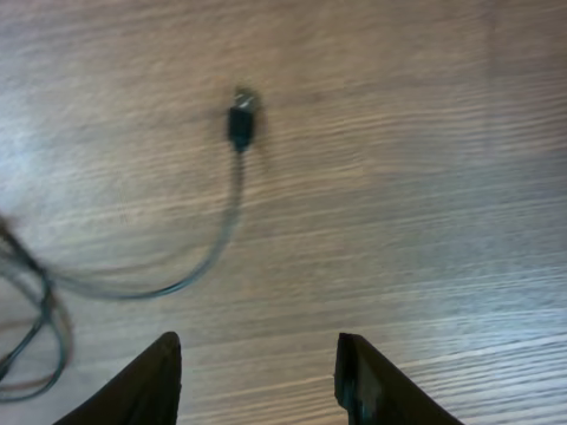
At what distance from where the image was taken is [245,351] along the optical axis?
238 millimetres

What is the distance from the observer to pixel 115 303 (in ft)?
0.742

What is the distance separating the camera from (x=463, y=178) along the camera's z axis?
226 mm

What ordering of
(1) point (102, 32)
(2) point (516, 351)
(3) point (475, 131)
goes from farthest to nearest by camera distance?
1. (2) point (516, 351)
2. (3) point (475, 131)
3. (1) point (102, 32)

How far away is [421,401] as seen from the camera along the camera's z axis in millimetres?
63

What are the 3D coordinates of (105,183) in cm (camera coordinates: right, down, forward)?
(-10.1, -1.6, 21.2)

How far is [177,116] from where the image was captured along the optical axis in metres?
0.208

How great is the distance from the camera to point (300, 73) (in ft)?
0.683

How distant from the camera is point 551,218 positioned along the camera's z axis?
0.769 ft

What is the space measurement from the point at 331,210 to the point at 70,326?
0.173 meters

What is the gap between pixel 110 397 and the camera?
2.39 inches

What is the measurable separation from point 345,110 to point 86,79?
0.142 m

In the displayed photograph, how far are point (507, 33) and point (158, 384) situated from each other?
0.239m

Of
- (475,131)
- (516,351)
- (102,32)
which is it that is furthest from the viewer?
(516,351)

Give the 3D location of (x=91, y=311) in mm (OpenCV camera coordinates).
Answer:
(-117, 60, 226)

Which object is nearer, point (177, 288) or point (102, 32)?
point (102, 32)

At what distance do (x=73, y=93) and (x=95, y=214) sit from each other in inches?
2.65

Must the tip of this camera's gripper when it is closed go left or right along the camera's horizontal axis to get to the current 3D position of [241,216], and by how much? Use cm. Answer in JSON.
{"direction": "left", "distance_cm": 1.9}

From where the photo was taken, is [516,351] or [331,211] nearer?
[331,211]

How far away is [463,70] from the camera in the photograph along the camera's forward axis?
0.701ft

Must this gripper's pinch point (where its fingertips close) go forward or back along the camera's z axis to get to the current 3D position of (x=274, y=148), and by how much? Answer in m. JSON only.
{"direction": "forward", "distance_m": 0.120}

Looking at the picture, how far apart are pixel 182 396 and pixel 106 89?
0.191 metres

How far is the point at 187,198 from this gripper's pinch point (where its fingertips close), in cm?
13.9

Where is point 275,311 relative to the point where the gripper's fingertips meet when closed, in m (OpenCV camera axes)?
(0.000, 0.026, 0.139)

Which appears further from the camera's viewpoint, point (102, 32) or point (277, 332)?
point (277, 332)

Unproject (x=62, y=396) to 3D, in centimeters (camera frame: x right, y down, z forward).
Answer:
(-14.1, 11.7, 23.6)

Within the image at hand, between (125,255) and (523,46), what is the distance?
25.2 cm
